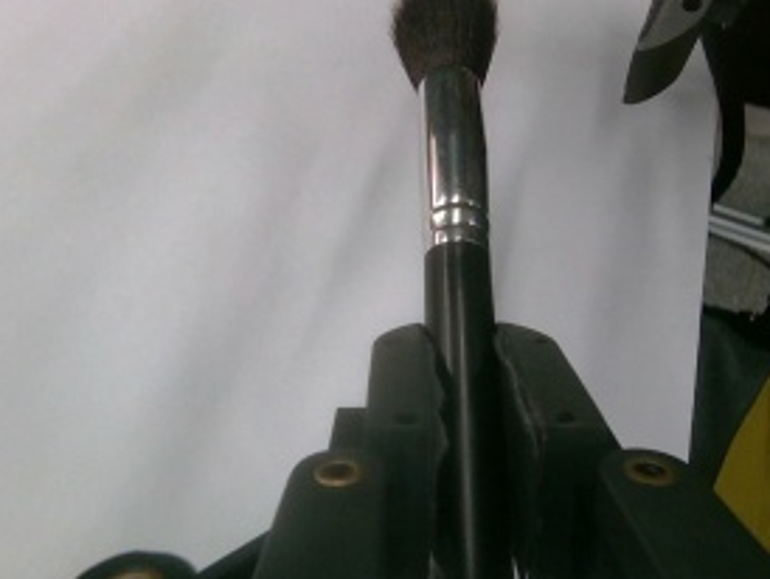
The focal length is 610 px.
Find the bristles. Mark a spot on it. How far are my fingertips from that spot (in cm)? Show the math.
Where the fingertips would meet: at (453, 377), depth ~ 11.4 cm
Bristles: at (445, 37), depth ~ 12.1 cm
Ahead = object depth - fingertip depth = 12.1 - 11.4 = 0.7 cm
Right of the fingertips ~ -0.1 cm
Down from the fingertips ~ -6.7 cm
Straight-line distance = sqrt(ahead**2 + right**2 + down**2) = sqrt(0.7**2 + (-0.1)**2 + (-6.7)**2) = 6.7 cm
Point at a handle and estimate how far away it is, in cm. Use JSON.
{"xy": [459, 465], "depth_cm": 8.3}
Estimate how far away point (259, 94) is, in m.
0.265
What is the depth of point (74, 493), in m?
0.167
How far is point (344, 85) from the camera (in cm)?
27.7
